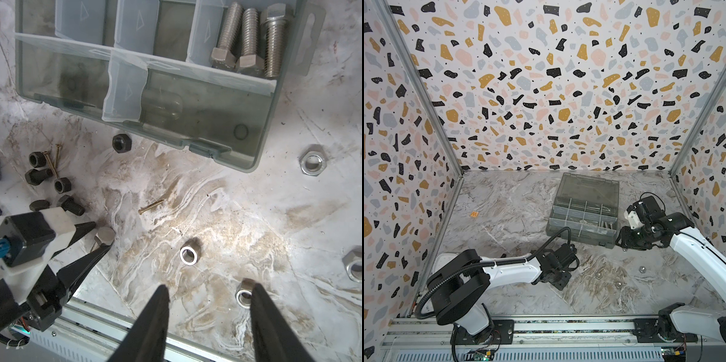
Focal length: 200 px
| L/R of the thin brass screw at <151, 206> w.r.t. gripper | Left. |
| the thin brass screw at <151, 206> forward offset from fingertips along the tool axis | 6 inches. |
